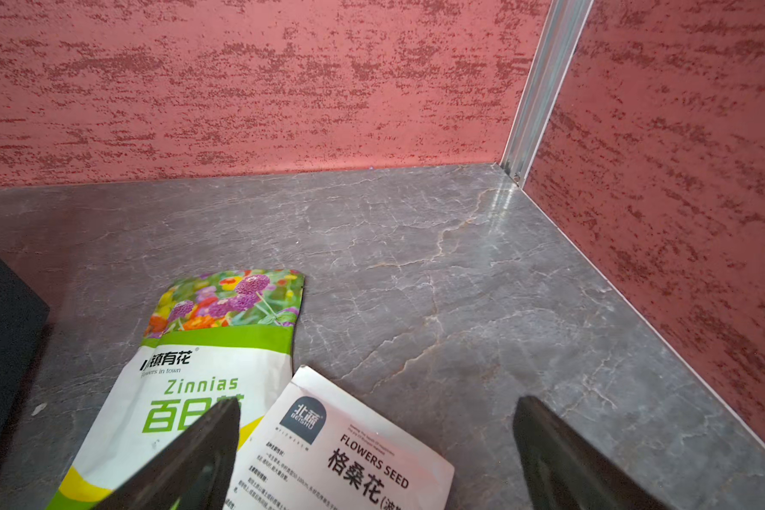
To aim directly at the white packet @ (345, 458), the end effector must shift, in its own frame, down.
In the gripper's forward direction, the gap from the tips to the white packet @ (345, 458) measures 3 centimetres.
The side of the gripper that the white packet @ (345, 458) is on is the left.
